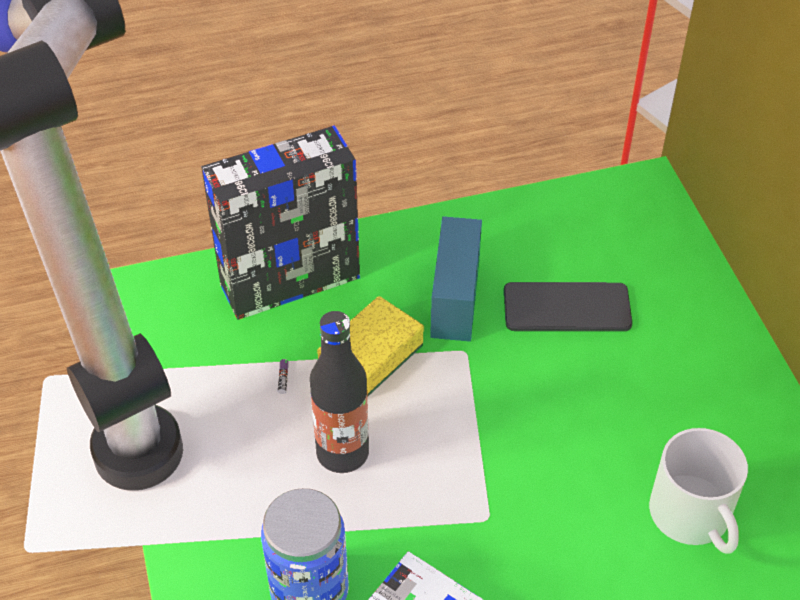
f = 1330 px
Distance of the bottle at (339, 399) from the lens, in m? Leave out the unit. 1.37
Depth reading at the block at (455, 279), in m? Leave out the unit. 1.56
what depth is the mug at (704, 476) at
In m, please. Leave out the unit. 1.46
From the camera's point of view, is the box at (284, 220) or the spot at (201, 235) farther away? spot at (201, 235)
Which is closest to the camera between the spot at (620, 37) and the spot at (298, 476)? spot at (298, 476)
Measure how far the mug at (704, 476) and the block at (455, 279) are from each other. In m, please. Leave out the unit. 0.36
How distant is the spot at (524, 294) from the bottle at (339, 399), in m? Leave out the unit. 0.36
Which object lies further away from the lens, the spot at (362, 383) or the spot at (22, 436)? spot at (22, 436)
